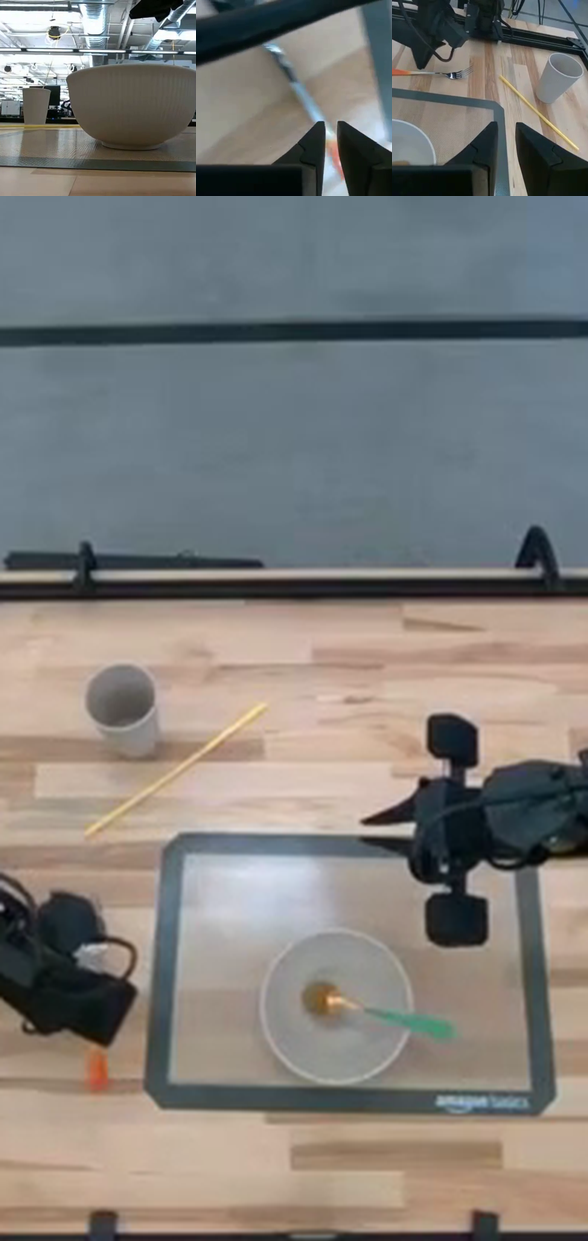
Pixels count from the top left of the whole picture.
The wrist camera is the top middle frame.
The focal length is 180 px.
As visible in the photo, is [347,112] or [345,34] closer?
[345,34]

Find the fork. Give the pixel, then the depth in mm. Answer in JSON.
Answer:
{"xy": [298, 90], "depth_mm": 112}

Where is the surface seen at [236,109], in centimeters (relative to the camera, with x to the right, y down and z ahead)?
(-3.2, 0.7, 10.5)

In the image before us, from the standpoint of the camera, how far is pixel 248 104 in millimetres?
106

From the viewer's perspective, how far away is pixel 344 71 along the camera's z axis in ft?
0.388

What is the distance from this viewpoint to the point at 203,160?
0.111m

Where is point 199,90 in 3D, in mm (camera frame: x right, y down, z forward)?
(-47, -4, 95)

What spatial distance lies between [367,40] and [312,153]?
8.8 centimetres

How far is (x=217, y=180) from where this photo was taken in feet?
0.123

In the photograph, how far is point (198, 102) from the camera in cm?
9.8

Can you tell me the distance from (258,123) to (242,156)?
0.025 metres

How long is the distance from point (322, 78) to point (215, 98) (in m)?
0.064

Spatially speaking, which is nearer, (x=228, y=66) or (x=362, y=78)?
(x=228, y=66)

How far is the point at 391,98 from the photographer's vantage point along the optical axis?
0.467 ft

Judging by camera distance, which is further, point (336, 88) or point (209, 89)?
point (336, 88)

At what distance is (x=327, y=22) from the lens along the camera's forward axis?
103 mm

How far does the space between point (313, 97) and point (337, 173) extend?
0.263 ft

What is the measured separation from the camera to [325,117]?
0.126 m
